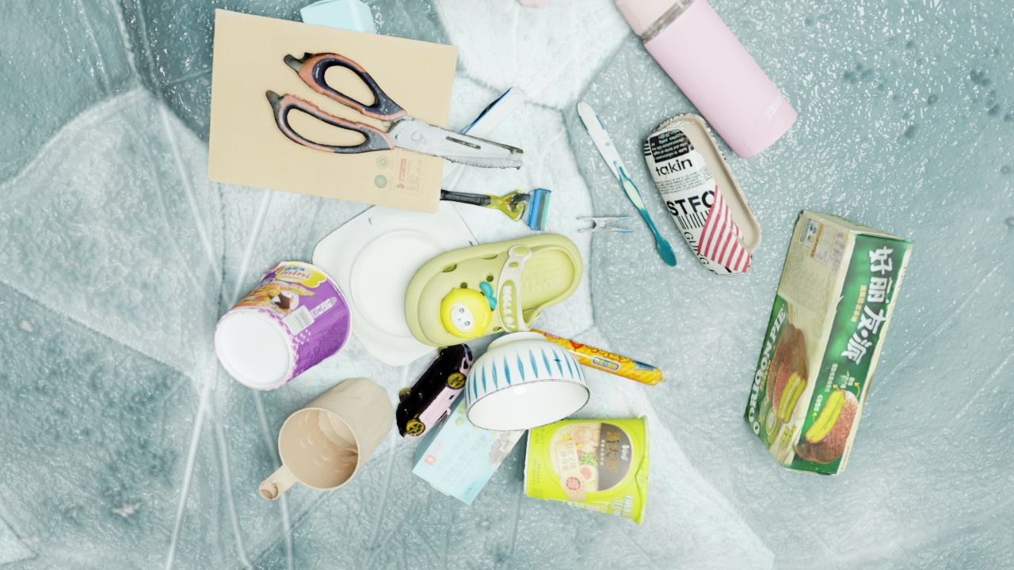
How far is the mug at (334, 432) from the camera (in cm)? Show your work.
Edge pixels: (258, 489), (390, 402)
Physical span: about 16.2 cm
Span in the image = sqrt((390 - 258)^2 + (489 - 402)^2) = 158 px
Focal length: about 730 px
Depth = focal length * physical span / span in the image = 730 * 16.2 / 158 = 74.8 cm
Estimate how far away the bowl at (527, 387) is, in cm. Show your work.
Edge pixels: (464, 390), (589, 390)
Physical span: about 11.7 cm
Span in the image = 589 - 464 = 125 px
Depth = focal length * physical span / span in the image = 730 * 11.7 / 125 = 68.3 cm
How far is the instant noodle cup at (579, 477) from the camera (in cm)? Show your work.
Edge pixels: (524, 470), (648, 470)
Physical span: about 13.0 cm
Span in the image = 648 - 524 = 124 px
Depth = focal length * physical span / span in the image = 730 * 13.0 / 124 = 76.5 cm
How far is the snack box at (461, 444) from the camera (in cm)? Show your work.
Edge pixels: (524, 430), (468, 505)
Physical span: about 9.9 cm
Span in the image = sqrt((524 - 468)^2 + (505 - 430)^2) = 94 px
Depth = focal length * physical span / span in the image = 730 * 9.9 / 94 = 76.9 cm
